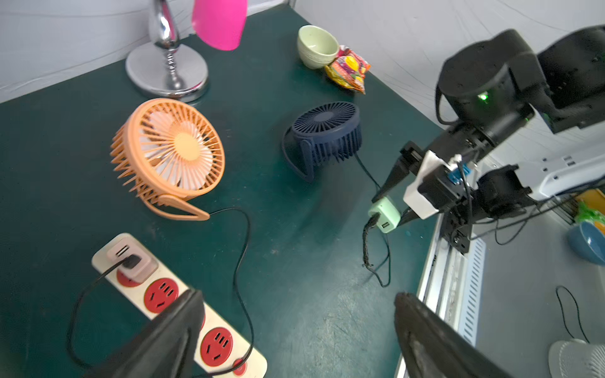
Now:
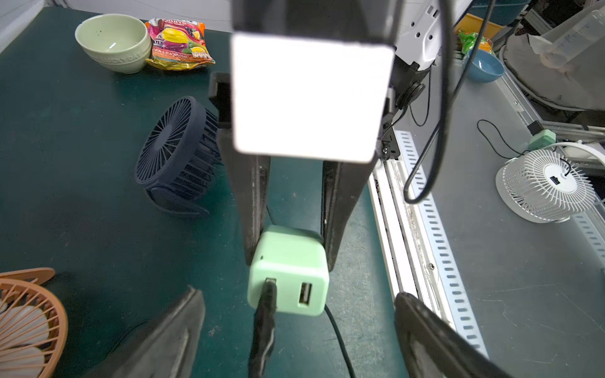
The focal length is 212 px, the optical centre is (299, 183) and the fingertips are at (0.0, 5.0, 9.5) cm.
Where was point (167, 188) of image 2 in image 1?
[311, 146]
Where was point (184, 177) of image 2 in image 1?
[320, 147]
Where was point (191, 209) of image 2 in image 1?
[306, 169]
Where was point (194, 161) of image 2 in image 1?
[331, 143]
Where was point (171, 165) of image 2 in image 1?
[325, 135]
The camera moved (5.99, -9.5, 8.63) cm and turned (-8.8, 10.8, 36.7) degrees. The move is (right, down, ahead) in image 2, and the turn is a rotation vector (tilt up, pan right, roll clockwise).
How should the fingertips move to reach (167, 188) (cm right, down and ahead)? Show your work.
Same point in image 1: (311, 146)
Lens distortion: small
Without the rotation = (311, 146) rotated by (8.8, -10.8, -36.7) degrees = (237, 125)
Disparity in x = 237 - 167 = 70 px
Pixels from centre = 237 - 299 = -62 px
Depth = (focal length * move right - pixels from centre * move ahead) / disparity = (212 * 5.99 - (-62) * 8.63) / 70 = (1269.88 - (-535.06)) / 70 = 1804.94 / 70 = 25.8 cm
Right of the camera = (x - centre x) * depth / focal length = (167 - 299) * 25.8 / 212 = -16.1 cm
Down from the camera = (y - centre y) * depth / focal length = (188 - 183) * 25.8 / 212 = 0.6 cm
Offset = (right, down, depth) - fingertips = (-16.1, 0.6, 25.8) - (0.0, 5.0, 9.5) = (-16.1, -4.4, 16.3) cm
Between the fingers? no
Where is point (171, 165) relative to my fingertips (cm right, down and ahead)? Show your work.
Same point in image 1: (325, 135)
Lens distortion: small
Without the rotation = (325, 135) rotated by (8.8, -10.8, -36.7) degrees = (241, 107)
Disparity in x = 241 - 171 = 70 px
Pixels from centre = 241 - 299 = -58 px
Depth = (focal length * move right - pixels from centre * move ahead) / disparity = (212 * 5.99 - (-58) * 8.63) / 70 = (1269.88 - (-500.54)) / 70 = 1770.42 / 70 = 25.3 cm
Right of the camera ~ -15.4 cm
Down from the camera ~ -2.0 cm
Offset = (right, down, depth) - fingertips = (-15.4, -2.0, 25.3) - (0.0, 5.0, 9.5) = (-15.4, -7.0, 15.8) cm
Between the fingers? no
